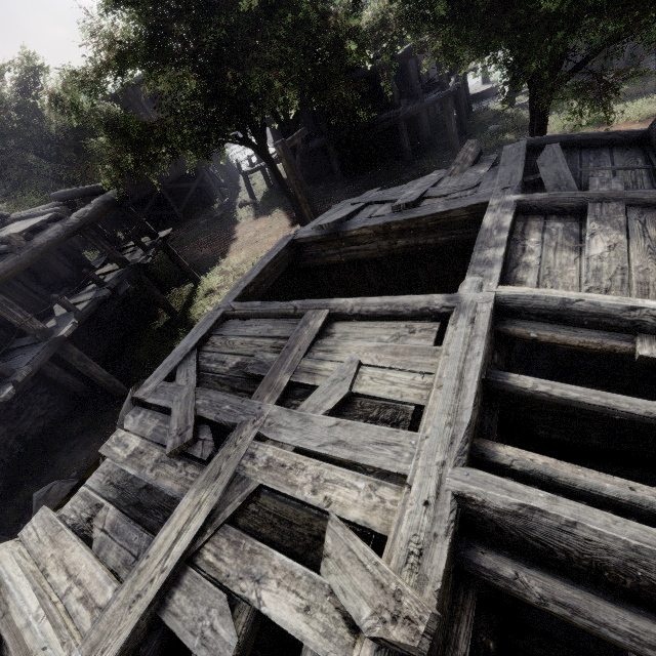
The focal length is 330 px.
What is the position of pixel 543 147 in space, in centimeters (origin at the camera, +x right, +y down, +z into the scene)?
(399, -334, 606)

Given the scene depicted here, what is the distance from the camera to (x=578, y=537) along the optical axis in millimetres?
2100

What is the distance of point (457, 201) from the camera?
5.62m

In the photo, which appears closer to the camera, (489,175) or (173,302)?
(489,175)

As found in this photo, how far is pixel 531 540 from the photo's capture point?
7.30 ft

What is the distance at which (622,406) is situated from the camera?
278 centimetres

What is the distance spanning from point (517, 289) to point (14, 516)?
41.0ft

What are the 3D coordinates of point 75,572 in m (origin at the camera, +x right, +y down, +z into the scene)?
(-2.54, 2.45, 3.29)

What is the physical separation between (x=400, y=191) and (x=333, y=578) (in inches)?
304

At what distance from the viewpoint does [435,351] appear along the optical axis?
11.9 feet

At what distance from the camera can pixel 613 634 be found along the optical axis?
193 centimetres

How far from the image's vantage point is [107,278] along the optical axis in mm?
12758

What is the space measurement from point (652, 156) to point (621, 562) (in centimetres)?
602

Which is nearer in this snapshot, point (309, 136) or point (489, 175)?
point (489, 175)

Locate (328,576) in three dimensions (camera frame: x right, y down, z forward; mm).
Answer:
(4, 1838, 2426)

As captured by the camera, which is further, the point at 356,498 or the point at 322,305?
the point at 322,305

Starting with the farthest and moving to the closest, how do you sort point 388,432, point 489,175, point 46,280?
1. point 46,280
2. point 489,175
3. point 388,432

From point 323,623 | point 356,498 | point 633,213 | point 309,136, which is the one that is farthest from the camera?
point 309,136

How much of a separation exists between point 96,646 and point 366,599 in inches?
89.6

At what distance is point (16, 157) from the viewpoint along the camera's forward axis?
65.3 feet

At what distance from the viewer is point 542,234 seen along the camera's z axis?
4496mm

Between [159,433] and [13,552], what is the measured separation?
1888 mm

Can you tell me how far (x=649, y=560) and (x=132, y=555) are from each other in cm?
414
